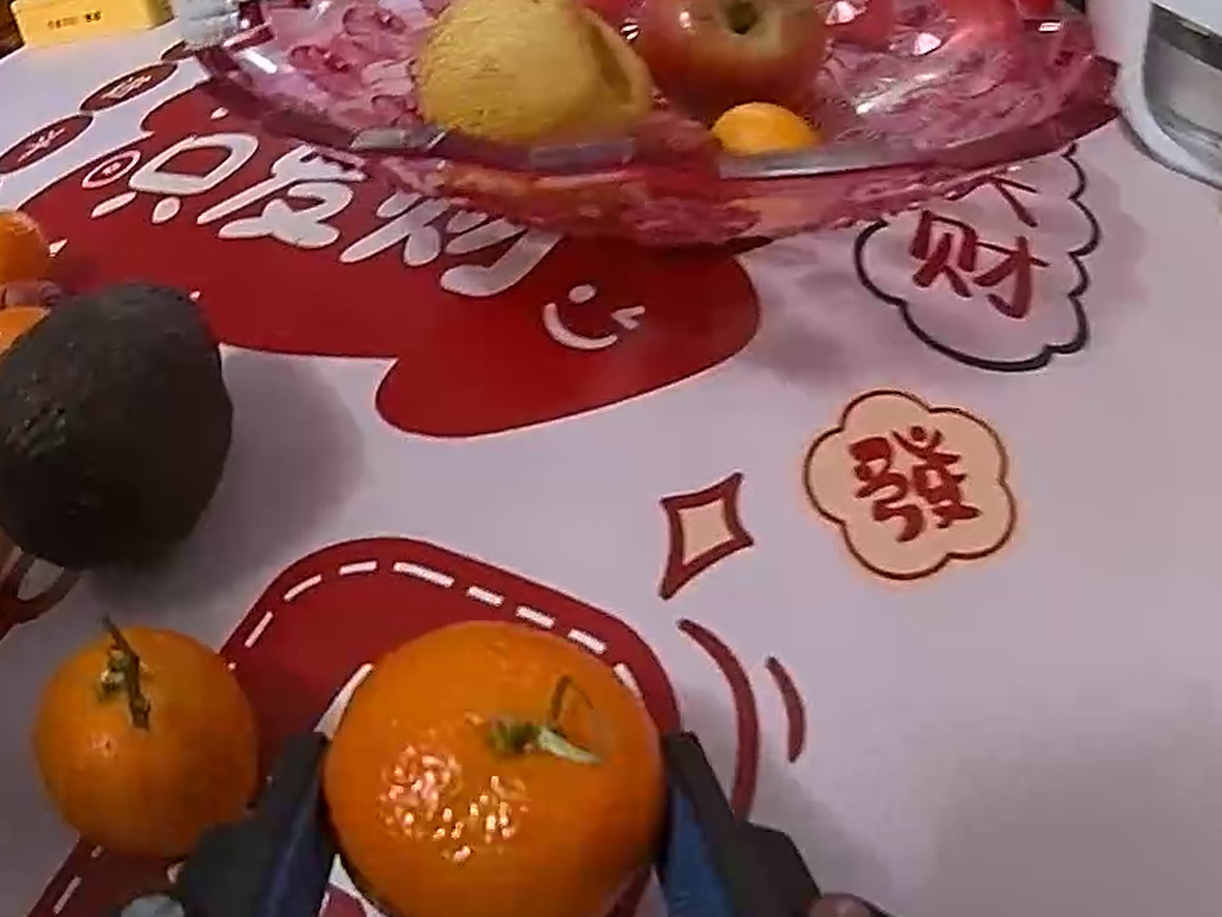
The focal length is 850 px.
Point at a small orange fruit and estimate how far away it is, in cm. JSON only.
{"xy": [492, 782], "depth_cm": 9.4}
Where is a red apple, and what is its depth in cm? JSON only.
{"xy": [725, 34], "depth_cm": 23.6}
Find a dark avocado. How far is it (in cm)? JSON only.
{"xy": [106, 418], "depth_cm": 14.8}
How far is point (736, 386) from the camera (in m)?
0.196
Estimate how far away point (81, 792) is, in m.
0.119
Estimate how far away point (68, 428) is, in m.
0.146
